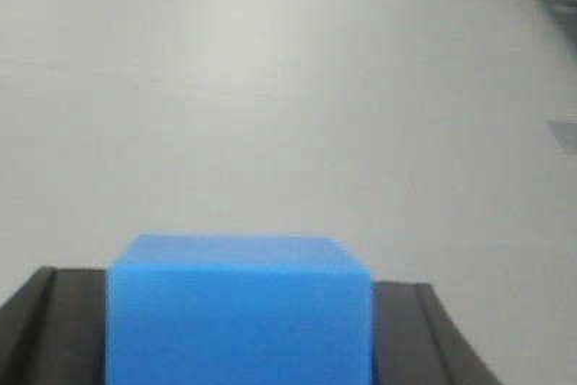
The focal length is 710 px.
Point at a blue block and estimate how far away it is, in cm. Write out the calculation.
Location: (239, 336)
Opposite edges: (106, 380), (370, 382)
Apparent size = √((370 - 106)² + (382 - 380)²) = 264 px
Real size ≈ 3.6 cm
Distance from the camera = focal length × real size / apparent size = 710 × 3.6 / 264 = 9.7 cm
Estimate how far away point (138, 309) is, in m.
0.094
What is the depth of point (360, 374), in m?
0.097
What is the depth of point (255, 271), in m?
0.094
